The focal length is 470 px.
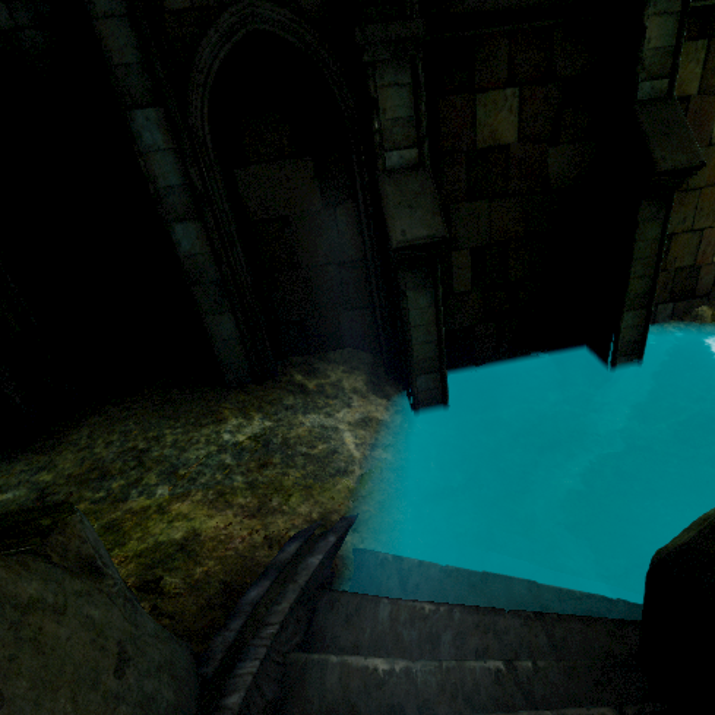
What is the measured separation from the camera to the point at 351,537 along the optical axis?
17.5ft

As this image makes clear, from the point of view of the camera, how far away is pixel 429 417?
7.32 m

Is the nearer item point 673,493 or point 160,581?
point 160,581

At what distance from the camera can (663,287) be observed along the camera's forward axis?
7956 millimetres

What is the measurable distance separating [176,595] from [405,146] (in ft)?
18.0

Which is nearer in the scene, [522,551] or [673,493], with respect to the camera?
[522,551]

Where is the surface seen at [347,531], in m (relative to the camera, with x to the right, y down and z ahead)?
(-0.11, 2.03, 5.37)

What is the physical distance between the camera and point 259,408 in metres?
7.01

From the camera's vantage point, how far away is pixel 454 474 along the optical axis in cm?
635

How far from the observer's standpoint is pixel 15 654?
2.16m

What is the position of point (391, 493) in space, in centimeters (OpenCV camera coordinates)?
(44, 177, 595)

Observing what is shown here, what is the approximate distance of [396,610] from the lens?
4188mm

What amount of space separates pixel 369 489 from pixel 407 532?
0.78 meters

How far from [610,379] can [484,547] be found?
13.0 feet

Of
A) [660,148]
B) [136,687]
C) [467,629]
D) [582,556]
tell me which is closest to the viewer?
[136,687]

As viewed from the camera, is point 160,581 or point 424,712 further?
point 160,581

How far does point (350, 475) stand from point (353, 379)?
1.96m

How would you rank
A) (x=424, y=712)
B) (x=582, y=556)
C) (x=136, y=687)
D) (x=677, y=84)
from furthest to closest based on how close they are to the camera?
(x=677, y=84) > (x=582, y=556) > (x=424, y=712) > (x=136, y=687)

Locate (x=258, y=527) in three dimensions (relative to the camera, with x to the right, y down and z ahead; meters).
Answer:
(-1.10, 1.90, 5.26)

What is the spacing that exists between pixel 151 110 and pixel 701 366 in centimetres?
883

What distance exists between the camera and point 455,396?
7818mm

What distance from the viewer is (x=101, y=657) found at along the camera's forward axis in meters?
2.50

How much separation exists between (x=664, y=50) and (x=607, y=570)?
20.9ft
